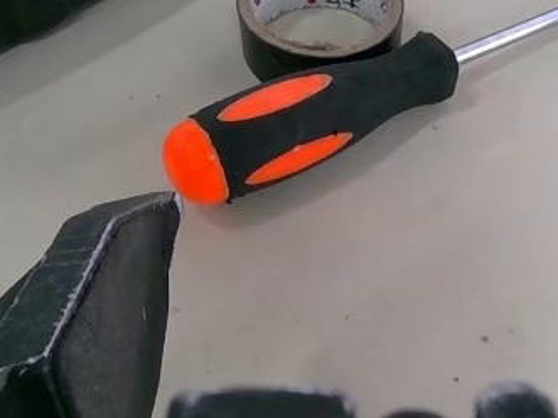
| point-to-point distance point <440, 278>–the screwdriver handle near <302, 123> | 0.052 m |
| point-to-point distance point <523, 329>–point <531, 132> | 0.066 m |
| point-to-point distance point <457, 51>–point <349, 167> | 0.057 m |
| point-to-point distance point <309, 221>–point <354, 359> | 0.040 m |
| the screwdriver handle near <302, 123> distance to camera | 0.169 m |
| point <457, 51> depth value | 0.203 m |
